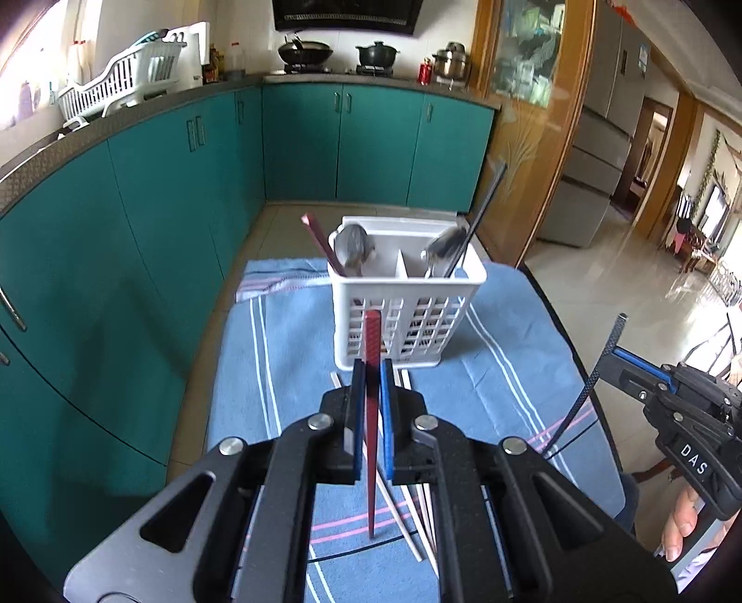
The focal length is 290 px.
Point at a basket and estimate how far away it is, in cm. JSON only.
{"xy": [421, 311], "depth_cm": 26.9}
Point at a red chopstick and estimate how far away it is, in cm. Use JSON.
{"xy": [372, 415], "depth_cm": 12.0}
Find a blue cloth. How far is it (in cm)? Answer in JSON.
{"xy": [506, 375], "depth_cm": 35.7}
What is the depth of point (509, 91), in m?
1.116
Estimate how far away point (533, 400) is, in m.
0.328
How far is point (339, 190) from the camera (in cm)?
156.0
